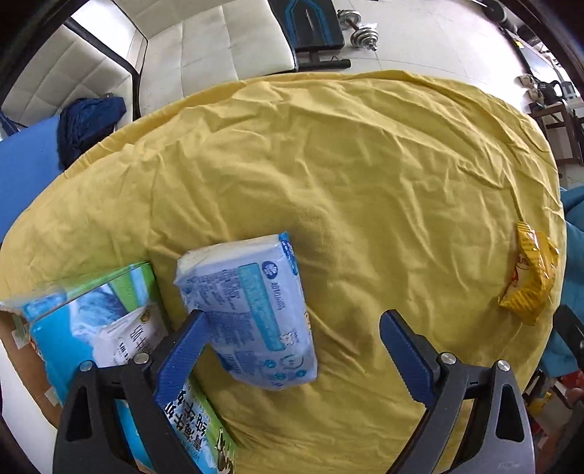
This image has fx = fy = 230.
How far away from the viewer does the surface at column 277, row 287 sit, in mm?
About 101 mm.

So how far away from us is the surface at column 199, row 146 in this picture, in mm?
About 117 mm.

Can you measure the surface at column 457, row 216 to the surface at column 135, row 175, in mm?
About 218 mm.

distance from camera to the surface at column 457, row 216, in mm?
About 120 mm.

